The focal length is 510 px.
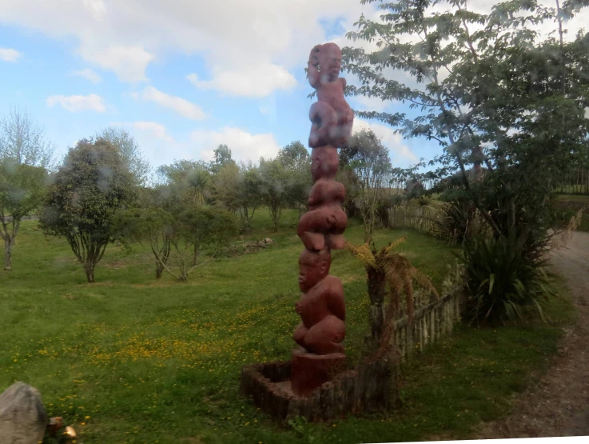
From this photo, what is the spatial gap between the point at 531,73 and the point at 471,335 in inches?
129

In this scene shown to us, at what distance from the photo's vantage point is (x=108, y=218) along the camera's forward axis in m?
12.2

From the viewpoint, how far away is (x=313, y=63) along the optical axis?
166 inches

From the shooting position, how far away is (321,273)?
4051mm

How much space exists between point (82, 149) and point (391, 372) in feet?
34.2

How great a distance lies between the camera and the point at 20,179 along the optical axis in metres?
11.7

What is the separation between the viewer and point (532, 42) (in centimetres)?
614

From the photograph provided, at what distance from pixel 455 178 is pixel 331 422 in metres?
4.12

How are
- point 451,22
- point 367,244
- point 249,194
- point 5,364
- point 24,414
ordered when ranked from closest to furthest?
point 24,414 → point 367,244 → point 5,364 → point 451,22 → point 249,194

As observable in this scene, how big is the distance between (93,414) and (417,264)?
6120 millimetres

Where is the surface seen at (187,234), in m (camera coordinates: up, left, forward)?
(-0.30, 2.51, 11.95)

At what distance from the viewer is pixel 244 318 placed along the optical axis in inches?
295

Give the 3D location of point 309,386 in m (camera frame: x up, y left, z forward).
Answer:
(-1.28, -0.12, 3.97)

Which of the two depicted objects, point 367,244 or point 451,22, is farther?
point 451,22

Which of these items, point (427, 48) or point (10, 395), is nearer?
point (10, 395)

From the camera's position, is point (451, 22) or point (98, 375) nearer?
point (98, 375)

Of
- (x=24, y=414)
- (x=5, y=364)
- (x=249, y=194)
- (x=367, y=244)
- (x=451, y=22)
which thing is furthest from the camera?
(x=249, y=194)

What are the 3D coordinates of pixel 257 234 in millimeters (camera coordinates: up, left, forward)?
(-376, 1082, 15008)

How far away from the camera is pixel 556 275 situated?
22.6 ft

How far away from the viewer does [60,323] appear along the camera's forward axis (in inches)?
294

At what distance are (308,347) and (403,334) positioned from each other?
1155mm

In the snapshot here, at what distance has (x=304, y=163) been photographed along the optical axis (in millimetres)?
10695

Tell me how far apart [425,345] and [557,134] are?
8.68 feet
